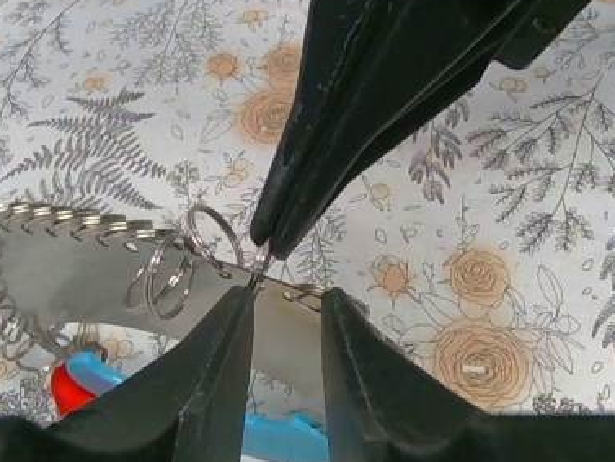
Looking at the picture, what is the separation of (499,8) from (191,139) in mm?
256

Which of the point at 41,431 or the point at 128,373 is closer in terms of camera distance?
the point at 41,431

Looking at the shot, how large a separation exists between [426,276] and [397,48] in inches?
7.05

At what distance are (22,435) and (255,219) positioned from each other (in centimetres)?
12.2

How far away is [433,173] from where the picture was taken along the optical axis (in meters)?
0.319

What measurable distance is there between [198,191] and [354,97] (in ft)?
0.690

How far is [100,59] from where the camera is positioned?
0.394 meters

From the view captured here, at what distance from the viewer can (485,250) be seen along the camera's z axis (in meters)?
0.293

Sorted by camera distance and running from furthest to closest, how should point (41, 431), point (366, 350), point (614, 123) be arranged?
point (614, 123) > point (366, 350) > point (41, 431)

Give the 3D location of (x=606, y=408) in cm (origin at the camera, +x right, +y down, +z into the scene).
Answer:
(11.7, 7.0, 25.0)

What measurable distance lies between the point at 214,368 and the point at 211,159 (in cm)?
25.5

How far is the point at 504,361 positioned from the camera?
0.265 m

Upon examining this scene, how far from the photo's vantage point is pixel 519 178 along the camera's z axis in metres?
0.311

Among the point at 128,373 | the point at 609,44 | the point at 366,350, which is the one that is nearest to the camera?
the point at 366,350

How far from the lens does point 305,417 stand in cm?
23.9

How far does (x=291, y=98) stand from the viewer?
357 mm

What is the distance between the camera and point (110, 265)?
0.198 meters

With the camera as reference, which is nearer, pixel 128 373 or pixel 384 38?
pixel 384 38

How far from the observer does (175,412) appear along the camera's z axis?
7.8 cm

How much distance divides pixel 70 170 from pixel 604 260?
0.901 ft

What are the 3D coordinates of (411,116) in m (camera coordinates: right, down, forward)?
(0.028, -0.031, 0.170)

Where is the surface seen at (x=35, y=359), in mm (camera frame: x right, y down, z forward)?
(-125, 59, 289)
